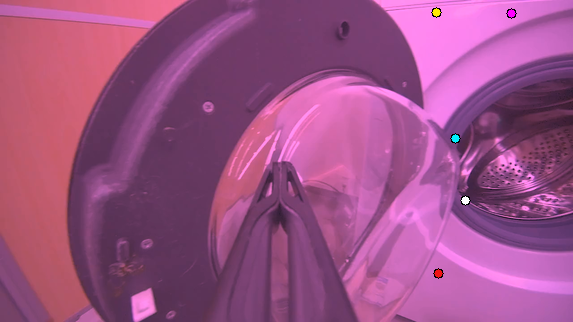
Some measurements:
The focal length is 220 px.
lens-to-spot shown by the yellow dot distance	34 cm.
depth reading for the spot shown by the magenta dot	29 cm.
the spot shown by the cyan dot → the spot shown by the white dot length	13 cm.
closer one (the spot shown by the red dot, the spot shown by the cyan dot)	The spot shown by the cyan dot.
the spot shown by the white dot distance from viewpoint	41 cm.
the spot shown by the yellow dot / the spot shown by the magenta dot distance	10 cm.
